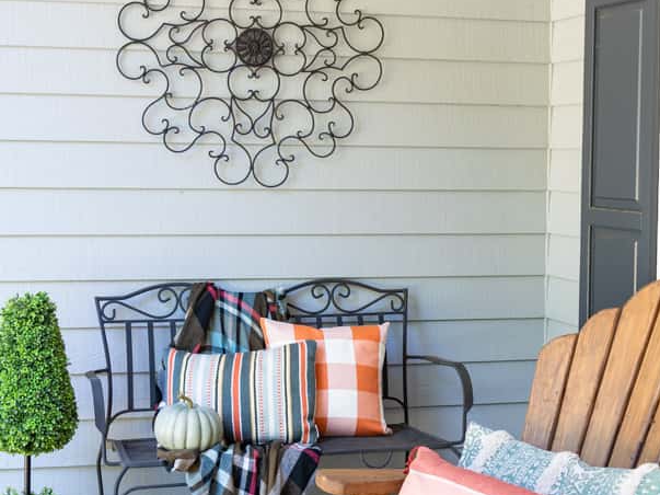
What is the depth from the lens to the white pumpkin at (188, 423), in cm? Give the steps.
Edge pixels: (153, 426), (222, 426)
Actual size across the line of sight ~ 21.7 cm
Size in the image = 222 - 153 = 69 px
Focal length ~ 1320 px
Depth = focal length * actual size / size in the image = 1320 * 21.7 / 69 = 415.1 cm
